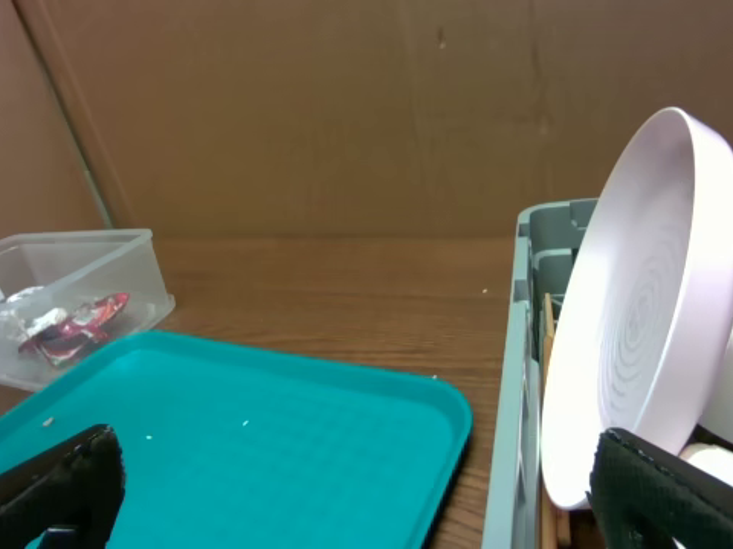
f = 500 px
Looking down from my wrist, is the white bowl located at (654, 287) off to my left? (yes/no) -> no
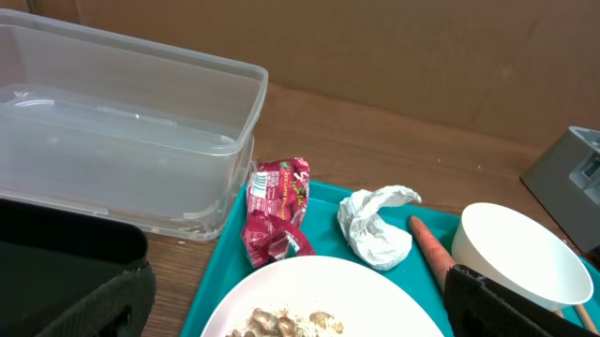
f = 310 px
Looking down from my wrist, is the white bowl located at (504, 246) off to my left? (yes/no) -> no
